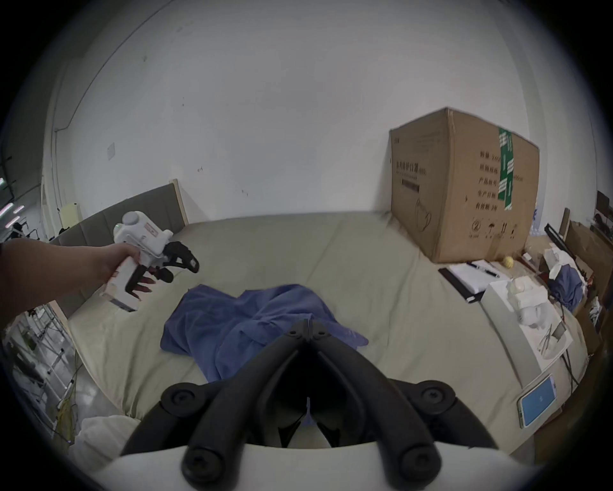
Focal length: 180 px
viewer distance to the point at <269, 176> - 106.0 centimetres.
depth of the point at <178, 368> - 25.7 centimetres.
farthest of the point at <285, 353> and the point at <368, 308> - The point at <368, 308>.
